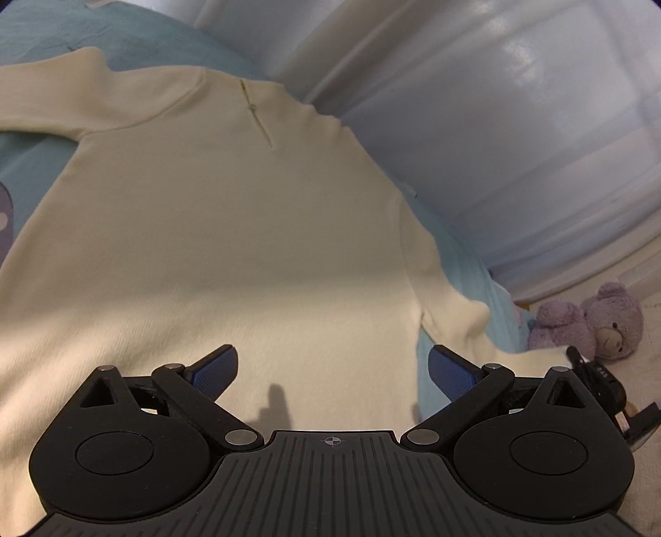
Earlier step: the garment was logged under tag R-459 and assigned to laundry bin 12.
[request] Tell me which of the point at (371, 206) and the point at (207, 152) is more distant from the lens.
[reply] Looks like the point at (371, 206).
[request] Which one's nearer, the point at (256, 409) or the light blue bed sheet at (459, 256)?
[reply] the point at (256, 409)
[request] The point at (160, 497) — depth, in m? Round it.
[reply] That's 0.04 m.
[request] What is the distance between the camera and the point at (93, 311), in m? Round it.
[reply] Approximately 0.14 m.
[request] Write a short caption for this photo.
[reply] Cream top spread on a bed
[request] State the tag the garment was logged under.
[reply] The garment was logged under tag R-459.
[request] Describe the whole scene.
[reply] A cream long-sleeved garment is laid out flat on a light blue sheet, with a black two-fingered gripper in the foreground. Sheer white fabric hangs behind it. A purple plush bear sits on the right, near a dark object by the end of a sleeve.
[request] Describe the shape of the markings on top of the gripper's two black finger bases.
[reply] Each base has a round, circular marking on top.
